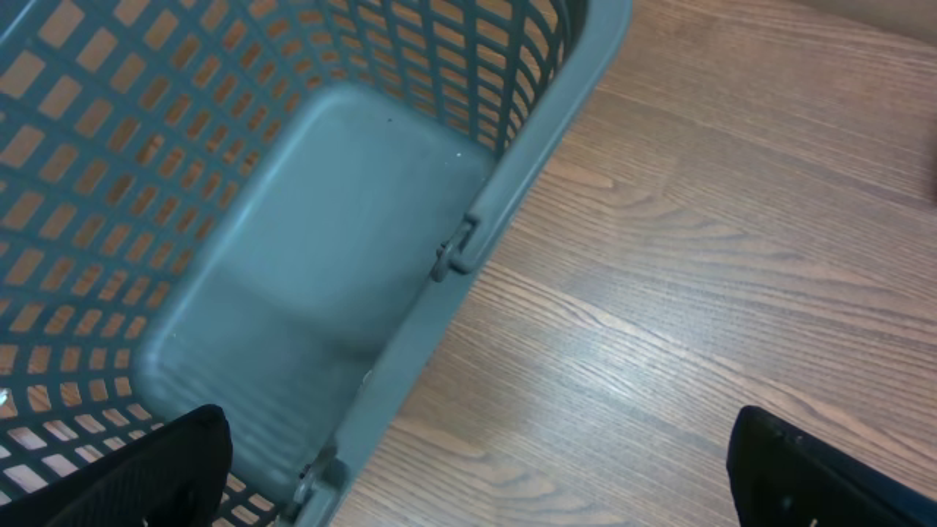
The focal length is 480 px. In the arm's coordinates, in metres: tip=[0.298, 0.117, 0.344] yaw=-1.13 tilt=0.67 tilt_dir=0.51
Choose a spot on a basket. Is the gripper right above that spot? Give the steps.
Basket: at (274, 155)
Where the gripper would land: (489, 381)
Offset right in the picture: about -0.212 m
Offset up in the picture: about 0.214 m
Picture right, in the arm's axes = (cos(yaw), sin(yaw)) = (cos(-1.13), sin(-1.13)) = (0.427, -0.904)
Picture up, in the arm's axes = (-sin(yaw), cos(yaw)) = (0.904, 0.427)
Move = offset right * picture right + offset up * picture up = -0.212 * (0.427, -0.904) + 0.214 * (0.904, 0.427) = (0.103, 0.283) m
New position = tip + move = (0.298, 0.117) + (0.103, 0.283) = (0.401, 0.400) m
Length of the move = sqrt(0.103^2 + 0.283^2) = 0.301 m
Lined up (within 0.02 m)? 0.301 >= 0.02, so no
